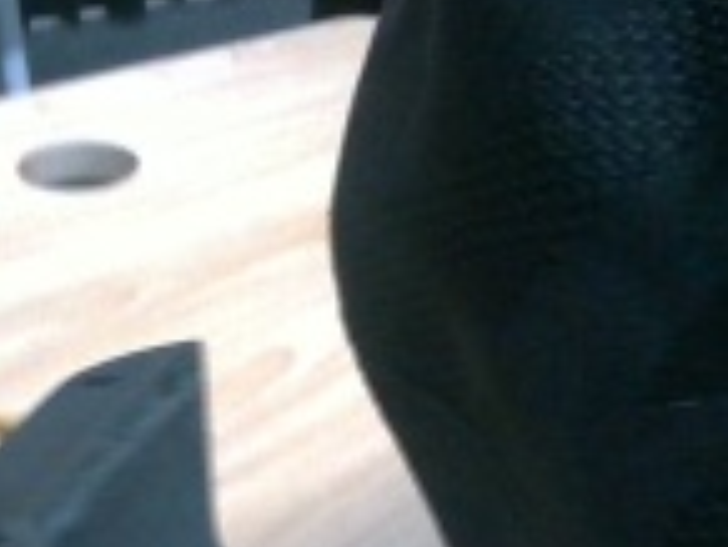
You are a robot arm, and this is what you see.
between the spot at (223, 398) and the spot at (82, 148) which is further from camera
Reply in plain English.
Between the spot at (223, 398) and the spot at (82, 148), the object deeper in the scene is the spot at (82, 148).
Depth of the spot at (42, 333) from the viewer? Reply in plain English.
Measured from the camera, the spot at (42, 333) is 38.3 cm away.
Between the spot at (87, 188) and the spot at (148, 484), which is at greater depth? Reply in plain English.
Comparing how far the spot at (87, 188) and the spot at (148, 484) are from the camera, the farther is the spot at (87, 188).
I'd like to know the distance between the spot at (112, 213) and the spot at (112, 17). Reply in plain English.
Taking depth into account, the spot at (112, 213) and the spot at (112, 17) are 215.2 cm apart.
Estimate how far from the lens the spot at (112, 17) is. Reply in plain English.
The estimated depth of the spot at (112, 17) from the camera is 250.2 cm.
In this picture, how far from the camera is the spot at (112, 213)? Reply in plain English.
The spot at (112, 213) is at a depth of 46.0 cm.
